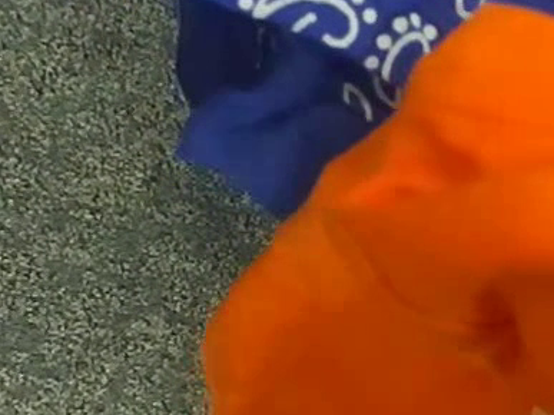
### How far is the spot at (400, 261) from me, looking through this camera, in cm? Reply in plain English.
The camera is separated from the spot at (400, 261) by 14.2 centimetres.

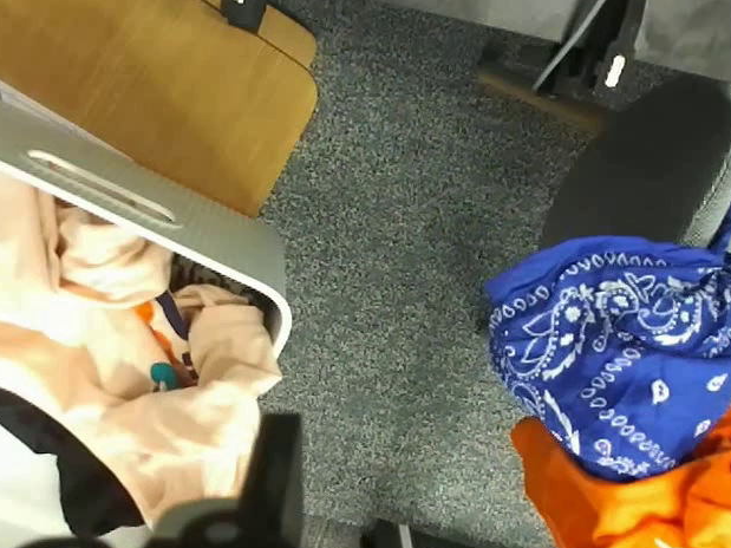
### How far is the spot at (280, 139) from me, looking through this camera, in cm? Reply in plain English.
The camera is separated from the spot at (280, 139) by 68.3 centimetres.

